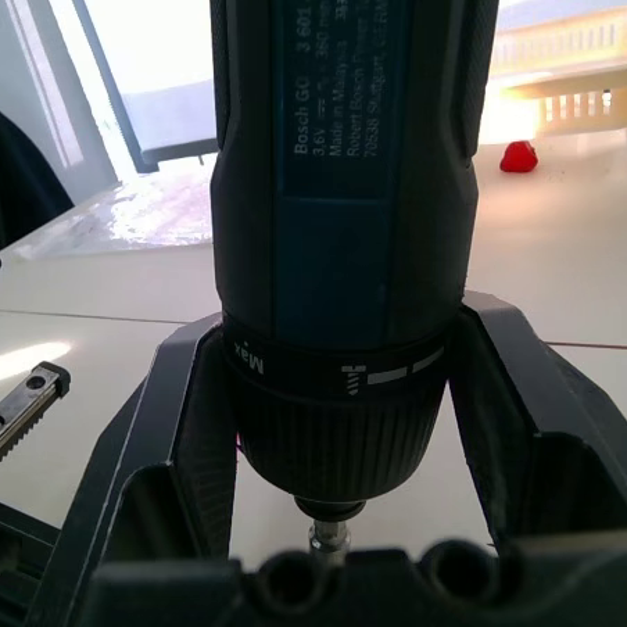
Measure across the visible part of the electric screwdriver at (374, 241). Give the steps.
True size ≈ 3.5 cm
Opposite edges: (214, 241), (470, 241)
Size in pixels = 470 - 214 = 256 px
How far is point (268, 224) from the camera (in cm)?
6.8
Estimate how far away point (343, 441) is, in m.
0.081
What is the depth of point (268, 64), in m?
0.061
